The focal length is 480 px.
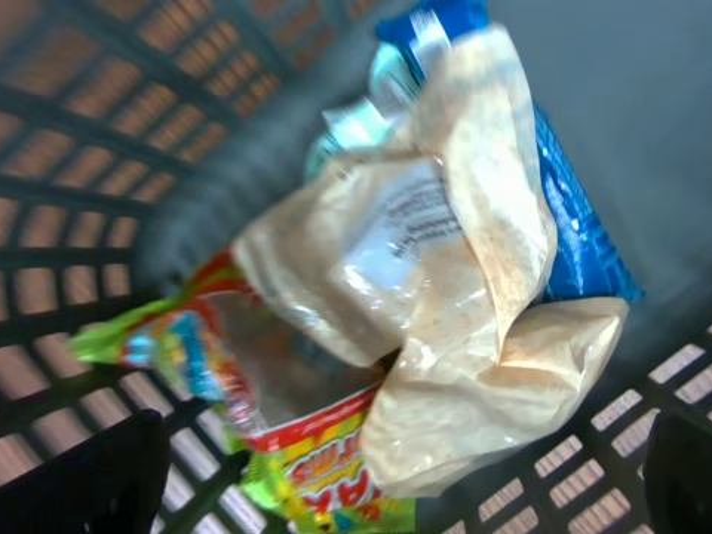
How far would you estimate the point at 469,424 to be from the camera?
208mm

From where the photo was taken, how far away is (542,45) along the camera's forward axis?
25.2cm

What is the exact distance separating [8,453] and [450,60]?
0.679 feet

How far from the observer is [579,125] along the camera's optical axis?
252 millimetres

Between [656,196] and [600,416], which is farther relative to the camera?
[656,196]

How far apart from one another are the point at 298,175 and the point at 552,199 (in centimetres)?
13.6

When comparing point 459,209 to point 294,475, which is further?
point 294,475

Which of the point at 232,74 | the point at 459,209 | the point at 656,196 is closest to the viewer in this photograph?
the point at 459,209

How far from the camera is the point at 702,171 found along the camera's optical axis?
242mm

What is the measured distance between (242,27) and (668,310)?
24.5 cm

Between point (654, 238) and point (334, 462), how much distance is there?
202mm

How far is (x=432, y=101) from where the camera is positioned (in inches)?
7.34

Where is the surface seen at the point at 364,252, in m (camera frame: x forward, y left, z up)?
(0.184, -0.003, 0.005)

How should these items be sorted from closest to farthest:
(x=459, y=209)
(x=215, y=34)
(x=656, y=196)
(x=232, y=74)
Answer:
(x=459, y=209) < (x=215, y=34) < (x=232, y=74) < (x=656, y=196)

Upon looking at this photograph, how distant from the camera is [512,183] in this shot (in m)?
0.17

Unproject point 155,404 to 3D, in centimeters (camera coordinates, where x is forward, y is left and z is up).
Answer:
(22.9, 9.2, -6.3)

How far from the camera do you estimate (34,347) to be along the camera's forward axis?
201 millimetres

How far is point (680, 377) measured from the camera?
207 mm

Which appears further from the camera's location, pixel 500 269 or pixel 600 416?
pixel 600 416

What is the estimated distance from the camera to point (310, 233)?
19.6 centimetres

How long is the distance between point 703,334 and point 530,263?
4.61 inches

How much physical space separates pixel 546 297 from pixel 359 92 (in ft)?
0.47

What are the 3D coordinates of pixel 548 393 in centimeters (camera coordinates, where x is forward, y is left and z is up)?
(18.3, -7.6, -5.0)
